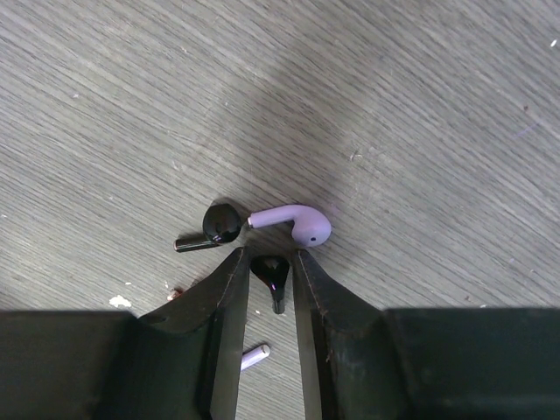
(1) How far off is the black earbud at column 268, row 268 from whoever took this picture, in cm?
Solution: Around 14.6 cm.
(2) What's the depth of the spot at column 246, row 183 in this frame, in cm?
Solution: I'd say 13.8 cm.
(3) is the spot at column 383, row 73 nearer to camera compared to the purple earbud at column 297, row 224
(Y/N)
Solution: Y
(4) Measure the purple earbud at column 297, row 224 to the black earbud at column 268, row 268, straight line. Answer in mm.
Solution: Somewhere around 24 mm.
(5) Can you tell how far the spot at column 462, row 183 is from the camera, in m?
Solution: 0.132 m or so.
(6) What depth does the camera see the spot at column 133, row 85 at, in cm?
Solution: Its depth is about 12.4 cm.
